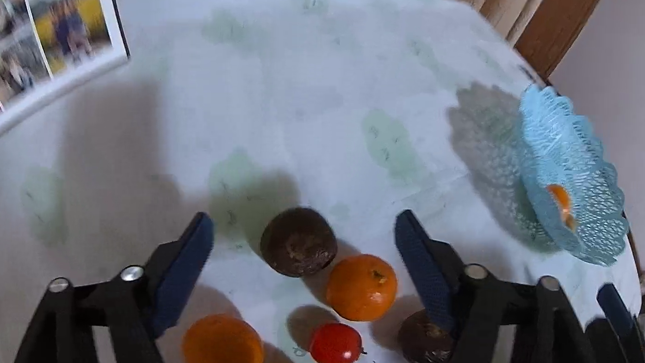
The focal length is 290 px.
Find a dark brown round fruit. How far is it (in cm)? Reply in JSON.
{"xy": [297, 241], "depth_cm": 14.5}
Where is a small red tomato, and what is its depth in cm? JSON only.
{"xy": [336, 346], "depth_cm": 11.5}
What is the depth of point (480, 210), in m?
0.197
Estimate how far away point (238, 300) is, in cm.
13.9
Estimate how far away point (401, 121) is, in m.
0.237
